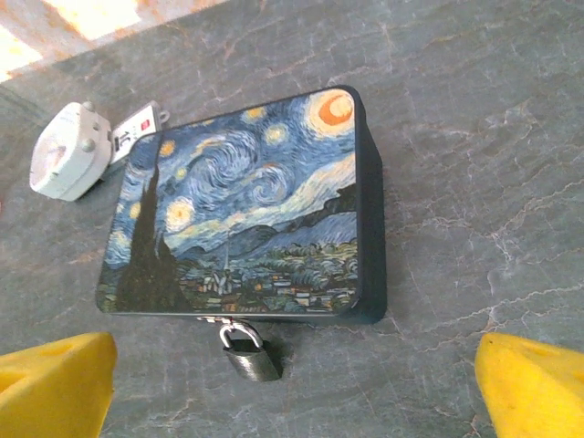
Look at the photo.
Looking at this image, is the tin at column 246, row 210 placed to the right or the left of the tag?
right

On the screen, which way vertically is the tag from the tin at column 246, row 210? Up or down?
up

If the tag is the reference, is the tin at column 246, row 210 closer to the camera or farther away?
closer

